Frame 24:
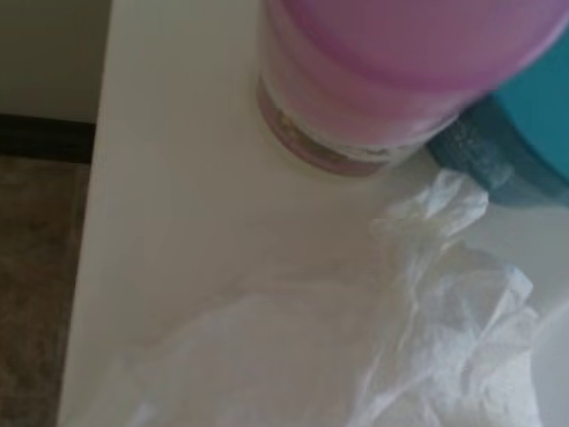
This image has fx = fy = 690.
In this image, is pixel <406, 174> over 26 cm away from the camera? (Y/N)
N
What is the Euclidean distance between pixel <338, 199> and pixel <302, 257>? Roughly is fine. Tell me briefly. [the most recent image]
Close to 2 cm.
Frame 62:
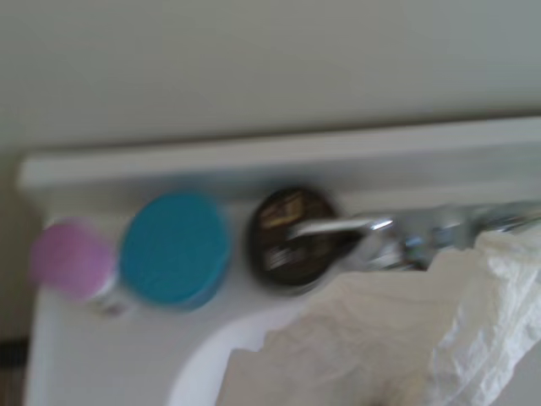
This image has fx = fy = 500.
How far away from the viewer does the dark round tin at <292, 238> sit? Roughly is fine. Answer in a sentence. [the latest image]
The depth is 47 cm.
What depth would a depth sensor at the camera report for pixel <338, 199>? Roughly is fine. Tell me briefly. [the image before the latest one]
About 18 cm.
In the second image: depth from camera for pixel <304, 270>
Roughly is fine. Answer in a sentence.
That's 46 cm.
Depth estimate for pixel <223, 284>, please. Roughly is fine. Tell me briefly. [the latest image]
Maybe 47 cm.
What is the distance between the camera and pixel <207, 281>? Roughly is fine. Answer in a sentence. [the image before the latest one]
Its depth is about 18 cm.
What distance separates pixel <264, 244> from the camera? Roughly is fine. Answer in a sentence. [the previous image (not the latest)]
I'd estimate 18 cm.
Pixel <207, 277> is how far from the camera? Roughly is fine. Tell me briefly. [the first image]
18 cm, roughly.
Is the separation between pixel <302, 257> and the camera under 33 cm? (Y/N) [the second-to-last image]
Y
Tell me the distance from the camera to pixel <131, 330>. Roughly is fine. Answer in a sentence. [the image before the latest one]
I'd estimate 18 cm.
